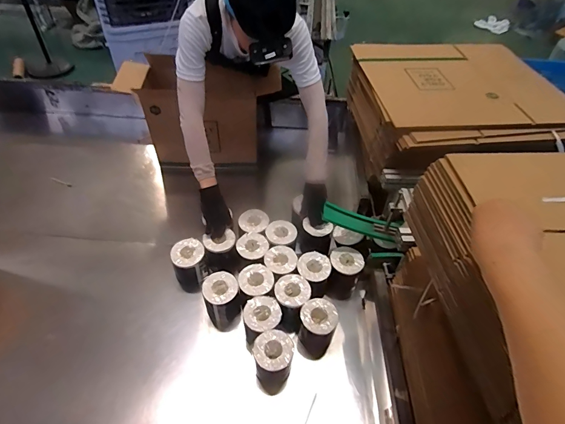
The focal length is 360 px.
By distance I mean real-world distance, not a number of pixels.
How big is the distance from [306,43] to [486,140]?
0.55 metres

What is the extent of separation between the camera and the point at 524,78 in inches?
43.72

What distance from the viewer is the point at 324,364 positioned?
36.60 inches

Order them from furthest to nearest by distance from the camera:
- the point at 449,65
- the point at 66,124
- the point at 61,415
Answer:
the point at 66,124 → the point at 449,65 → the point at 61,415

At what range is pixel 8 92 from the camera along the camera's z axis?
1.54m

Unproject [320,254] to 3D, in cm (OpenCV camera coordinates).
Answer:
(10.7, 12.0, 102.3)

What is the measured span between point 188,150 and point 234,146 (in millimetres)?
354

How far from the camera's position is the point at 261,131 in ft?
5.18

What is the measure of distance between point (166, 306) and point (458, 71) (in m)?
1.15

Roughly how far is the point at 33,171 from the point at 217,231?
0.89m

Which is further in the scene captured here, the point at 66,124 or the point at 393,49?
the point at 66,124

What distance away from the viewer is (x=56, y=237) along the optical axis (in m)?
1.26

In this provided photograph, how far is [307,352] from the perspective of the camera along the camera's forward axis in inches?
37.19

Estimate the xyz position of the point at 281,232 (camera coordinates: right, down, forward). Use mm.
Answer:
(-5, 60, 1078)

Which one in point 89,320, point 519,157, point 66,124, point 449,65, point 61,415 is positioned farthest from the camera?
point 66,124

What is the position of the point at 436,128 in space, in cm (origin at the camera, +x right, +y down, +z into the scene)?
(39.5, -21.5, 93.1)

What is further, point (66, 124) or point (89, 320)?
point (66, 124)

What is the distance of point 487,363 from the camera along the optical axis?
22.37 inches

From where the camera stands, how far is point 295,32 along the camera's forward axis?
99.6 cm

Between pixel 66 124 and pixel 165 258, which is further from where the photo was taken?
pixel 66 124

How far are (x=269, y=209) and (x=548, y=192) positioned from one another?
3.042 ft

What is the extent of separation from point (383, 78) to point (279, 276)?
0.66 meters

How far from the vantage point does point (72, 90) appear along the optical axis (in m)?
1.54
